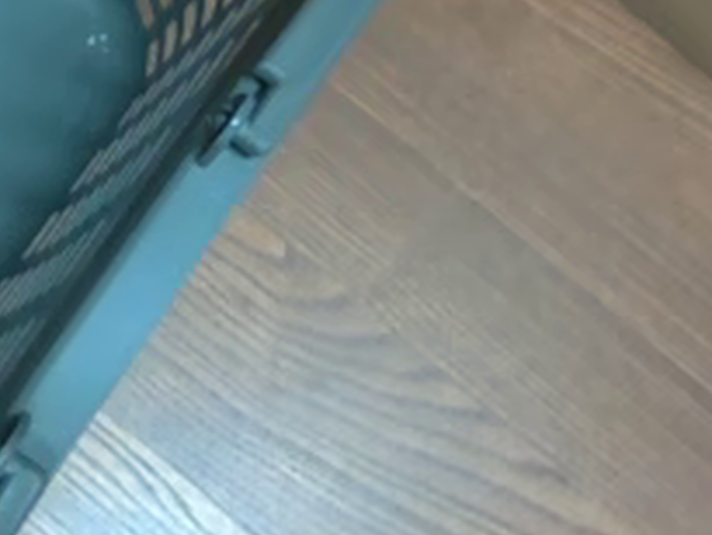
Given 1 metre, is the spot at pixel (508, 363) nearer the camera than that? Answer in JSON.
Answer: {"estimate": true}
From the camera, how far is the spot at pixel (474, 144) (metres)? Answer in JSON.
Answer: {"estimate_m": 0.630}
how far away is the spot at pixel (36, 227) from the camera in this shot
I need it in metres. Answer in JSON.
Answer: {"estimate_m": 0.496}
